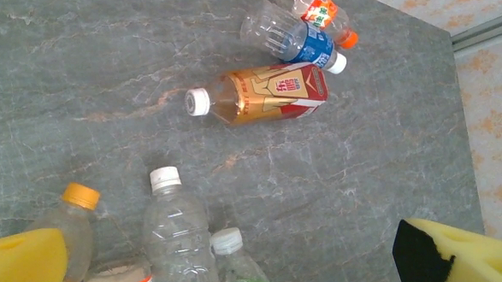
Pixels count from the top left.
Q1. Annotating this image, I draw a line starting at the gripper and ending at the labelled bottle at 175,235. Does it head right or left?
(a) left (b) right
A1. (a)

Q2. If the image were flipped horizontally, which would be further left, the gold-labelled bottle at 288,91 or the labelled bottle at 175,235?
(a) the labelled bottle (b) the gold-labelled bottle
A2. (b)

Q3. Cropping away the upper part of the picture bit by bit, which of the gold-labelled bottle at 288,91 or the labelled bottle at 175,235 is the last to remain?
(a) the gold-labelled bottle (b) the labelled bottle
A3. (b)

